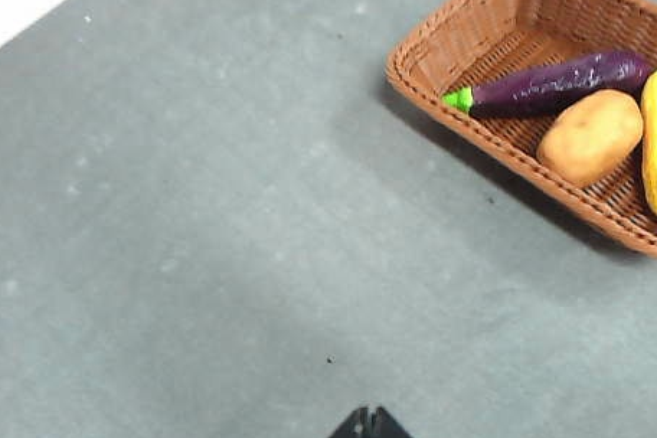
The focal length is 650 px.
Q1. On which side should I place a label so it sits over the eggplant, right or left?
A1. right

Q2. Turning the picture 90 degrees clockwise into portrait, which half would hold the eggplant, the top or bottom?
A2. bottom

